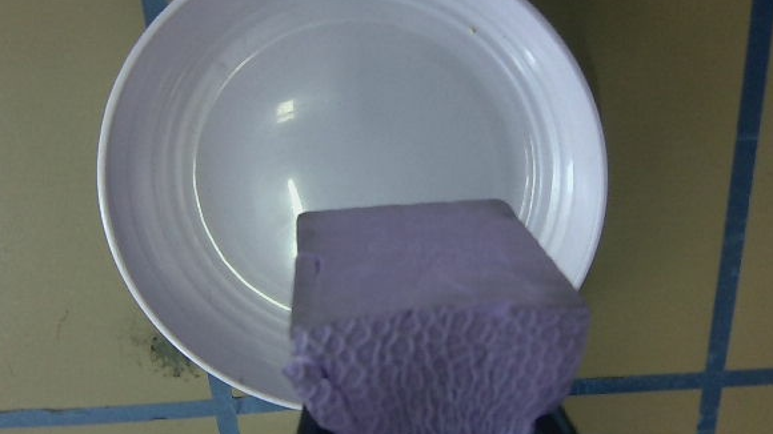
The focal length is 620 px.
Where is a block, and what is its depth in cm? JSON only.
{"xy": [435, 372], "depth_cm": 12.2}
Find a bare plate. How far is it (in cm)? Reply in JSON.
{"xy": [347, 104], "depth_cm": 25.2}
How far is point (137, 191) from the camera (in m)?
0.25
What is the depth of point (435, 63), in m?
0.25
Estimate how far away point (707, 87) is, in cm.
25.5
